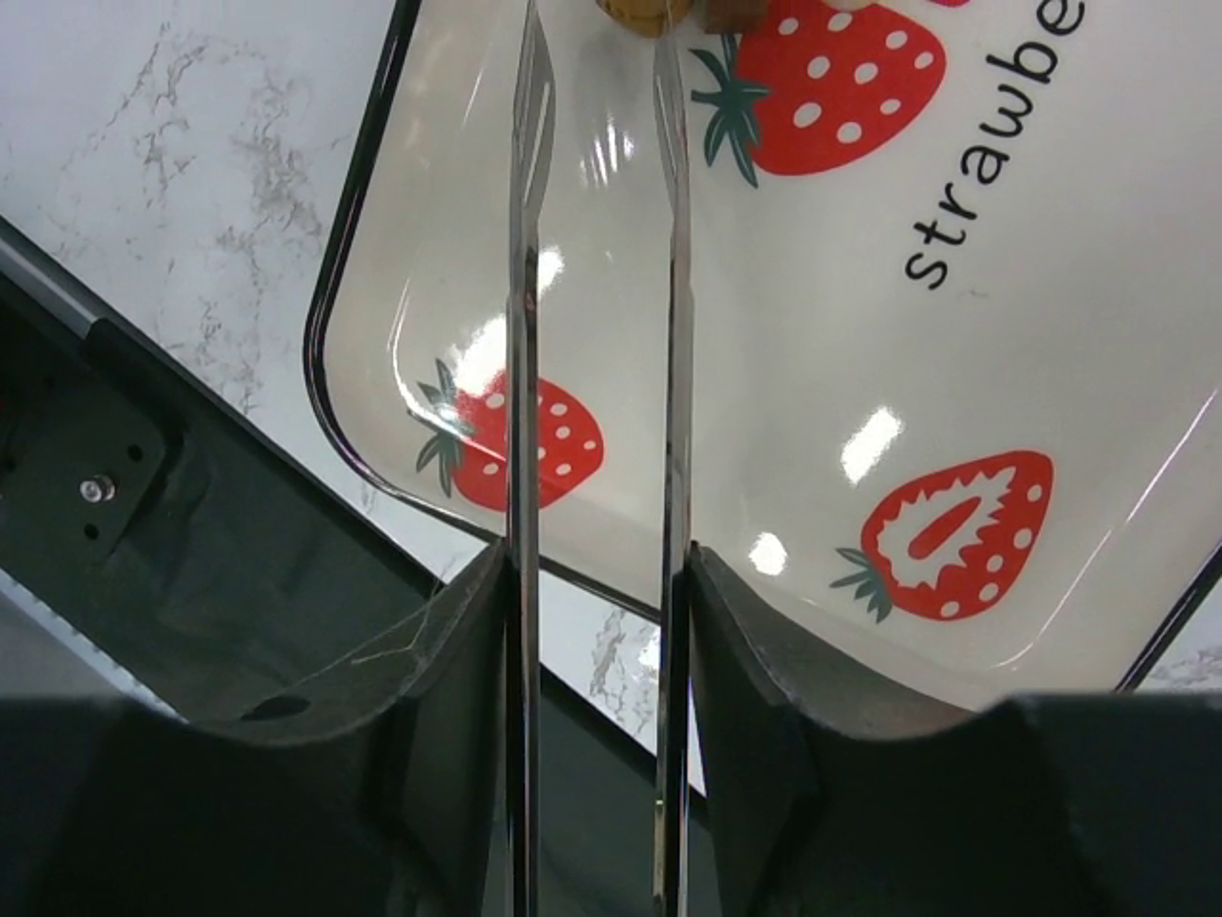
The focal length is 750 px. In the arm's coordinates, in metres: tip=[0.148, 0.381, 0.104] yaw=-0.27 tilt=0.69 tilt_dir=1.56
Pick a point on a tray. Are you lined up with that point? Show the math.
Tray: at (957, 201)
Going straight down, the gripper lands at: (658, 468)
Offset right in the picture ≈ 0.082 m
Offset up in the picture ≈ 0.077 m
Picture right, in the arm's axes = (cos(yaw), sin(yaw)) = (cos(-0.27), sin(-0.27)) = (0.964, -0.267)
Picture up, in the arm's axes = (-sin(yaw), cos(yaw)) = (0.267, 0.964)
Move = offset right · picture right + offset up · picture up = 0.082 · (0.964, -0.267) + 0.077 · (0.267, 0.964) = (0.100, 0.052) m
New position = tip + move = (0.148, 0.381) + (0.100, 0.052) = (0.248, 0.433) m
Distance to move = √(0.100² + 0.052²) = 0.113 m
Lined up (within 0.02 m)? 0.113 ≥ 0.02, so no
